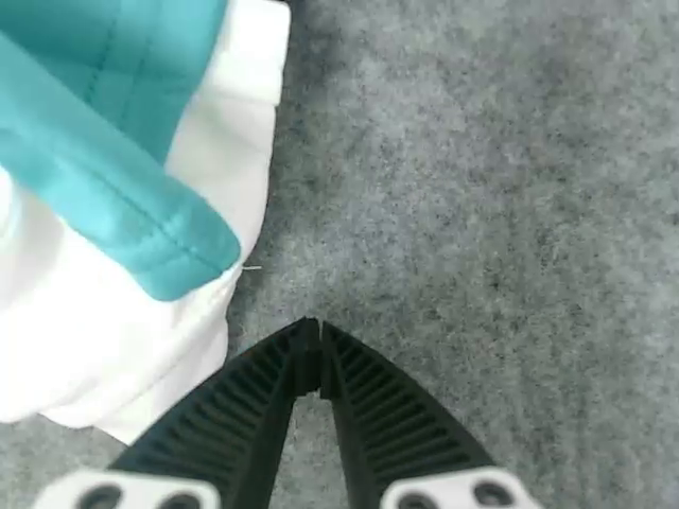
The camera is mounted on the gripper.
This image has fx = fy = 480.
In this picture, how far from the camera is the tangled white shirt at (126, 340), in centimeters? The camera is 10.1 centimeters from the tangled white shirt at (126, 340).
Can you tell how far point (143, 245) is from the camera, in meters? Estimated at 0.077 meters.
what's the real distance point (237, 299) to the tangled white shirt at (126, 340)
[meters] It comes to 0.040 meters.
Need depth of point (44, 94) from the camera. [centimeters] Its depth is about 6.7 centimeters.
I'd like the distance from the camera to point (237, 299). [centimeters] Roughly 13.8 centimeters from the viewpoint.
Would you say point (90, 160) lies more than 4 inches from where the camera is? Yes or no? No.
